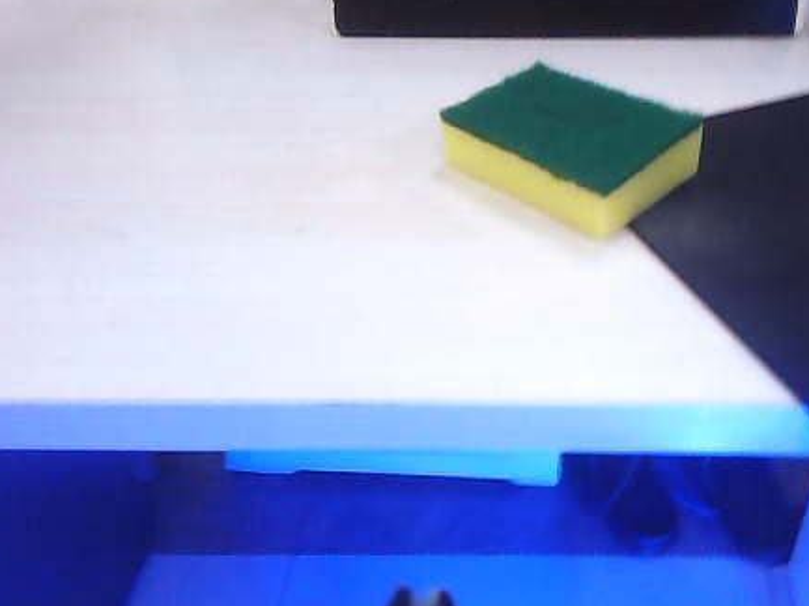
1. what depth is the sponge at
I need it in mm. Answer in a sentence.
It's 368 millimetres away.
2. How far is it from the sponge at (574,148) over to the worktop at (174,244), in mm? Answer in a sentence.
The distance is about 176 millimetres.
3. Give me a length estimate for the sponge. I need it in mm. Tell me briefly.
Maybe 112 millimetres.
